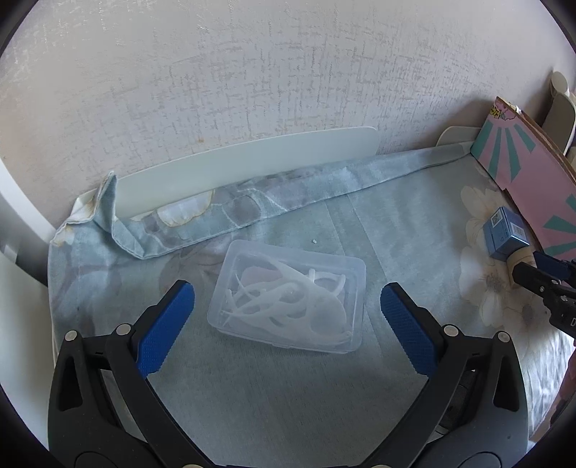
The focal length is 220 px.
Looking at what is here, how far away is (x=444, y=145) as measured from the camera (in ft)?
0.760

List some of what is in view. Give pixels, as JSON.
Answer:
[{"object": "clear plastic box", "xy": [288, 298]}, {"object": "pale blue flowered cloth", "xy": [273, 395]}, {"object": "white rail", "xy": [247, 161]}]
